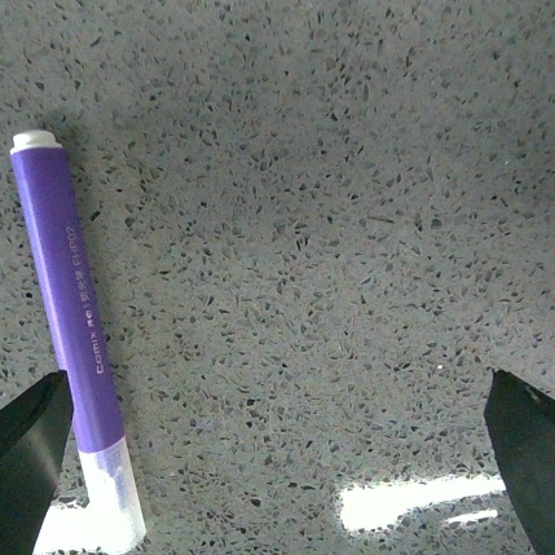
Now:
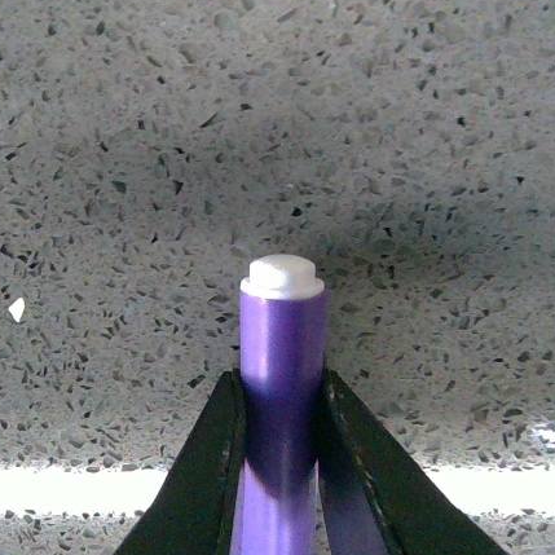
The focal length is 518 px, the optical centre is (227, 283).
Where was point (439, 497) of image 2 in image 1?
on the gripper
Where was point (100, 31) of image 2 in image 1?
out of view
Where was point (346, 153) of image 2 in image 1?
[177, 57]
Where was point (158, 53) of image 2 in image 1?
[61, 0]
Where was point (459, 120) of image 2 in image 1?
[243, 36]
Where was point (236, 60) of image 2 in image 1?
[108, 3]
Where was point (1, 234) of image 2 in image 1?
out of view
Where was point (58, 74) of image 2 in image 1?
out of view
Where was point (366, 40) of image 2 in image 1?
out of view
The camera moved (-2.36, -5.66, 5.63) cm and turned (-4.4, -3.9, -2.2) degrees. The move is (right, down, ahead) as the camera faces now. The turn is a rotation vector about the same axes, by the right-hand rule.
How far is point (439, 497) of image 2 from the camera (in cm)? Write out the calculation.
In image 1: it moves with the camera, so can't triangulate
Estimated depth ≈ 6.8 cm
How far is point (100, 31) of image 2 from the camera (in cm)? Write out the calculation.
In image 1: out of view, so can't triangulate
Estimated depth ≈ 9.4 cm
